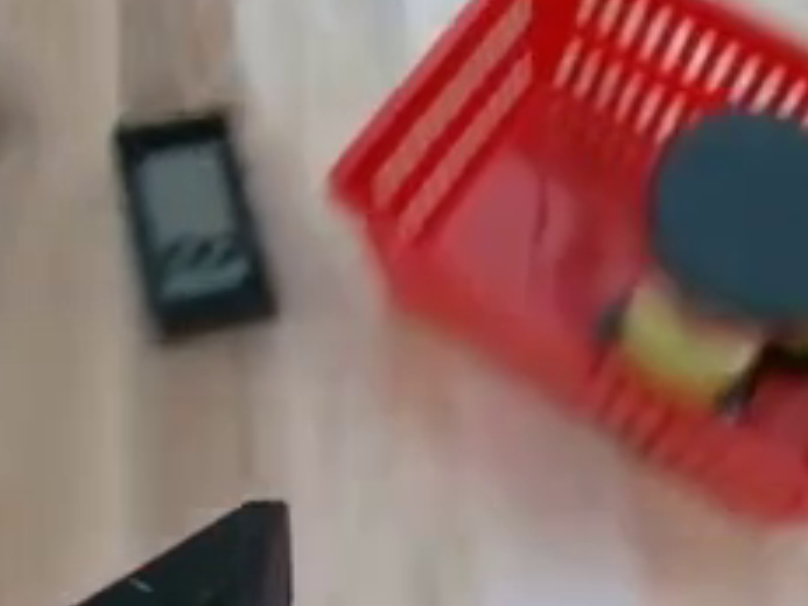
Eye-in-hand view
Prompt: The black rectangle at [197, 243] lands on which side, left or right, if the image is flipped side-to-side? Answer in JSON.
Response: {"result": "right"}

Prompt: If I flick the red basket at [592, 54] sideways toward whichever left-or-right border of the image is closest, does it go right or left? Answer in JSON.
Response: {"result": "right"}

